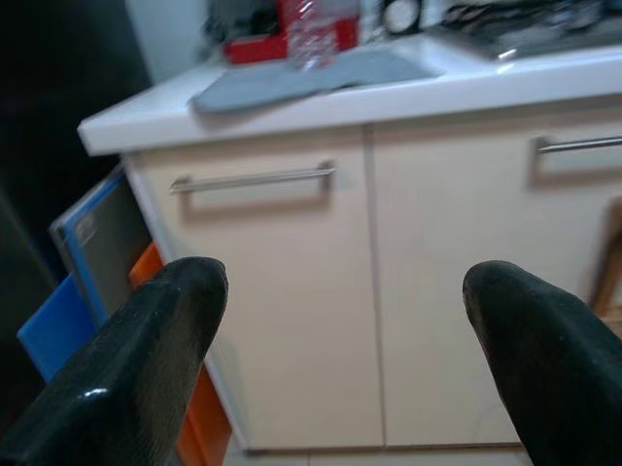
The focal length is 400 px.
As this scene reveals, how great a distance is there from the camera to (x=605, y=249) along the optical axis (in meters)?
0.516

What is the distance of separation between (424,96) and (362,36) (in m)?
0.471

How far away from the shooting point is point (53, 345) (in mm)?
477

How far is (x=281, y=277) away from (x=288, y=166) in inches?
6.95

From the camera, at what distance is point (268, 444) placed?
2.787 ft

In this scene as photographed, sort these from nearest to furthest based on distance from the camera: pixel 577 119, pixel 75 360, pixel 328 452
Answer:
pixel 75 360 < pixel 577 119 < pixel 328 452

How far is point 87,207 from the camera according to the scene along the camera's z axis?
0.493 m

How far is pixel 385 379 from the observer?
71.1 cm

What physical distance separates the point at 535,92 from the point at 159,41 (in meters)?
0.854

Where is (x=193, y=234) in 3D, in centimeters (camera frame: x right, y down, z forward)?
(-16.9, -0.1, 54.9)

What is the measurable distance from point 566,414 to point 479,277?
0.038m

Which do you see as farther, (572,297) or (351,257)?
(351,257)

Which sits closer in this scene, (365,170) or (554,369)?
(554,369)

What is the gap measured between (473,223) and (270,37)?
0.558 m

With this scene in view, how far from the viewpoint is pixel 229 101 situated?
443mm

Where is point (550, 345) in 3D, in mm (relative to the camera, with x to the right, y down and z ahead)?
(41, 19, 69)

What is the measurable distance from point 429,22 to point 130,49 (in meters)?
0.648

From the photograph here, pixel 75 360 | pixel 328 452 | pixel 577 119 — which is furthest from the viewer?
pixel 328 452

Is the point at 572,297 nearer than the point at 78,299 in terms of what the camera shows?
Yes

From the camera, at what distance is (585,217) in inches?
19.61

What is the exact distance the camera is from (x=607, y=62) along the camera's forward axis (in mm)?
396

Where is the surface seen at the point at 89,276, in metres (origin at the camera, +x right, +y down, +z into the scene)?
(-0.281, 0.050, 0.490)

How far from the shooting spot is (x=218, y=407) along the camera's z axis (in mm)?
833
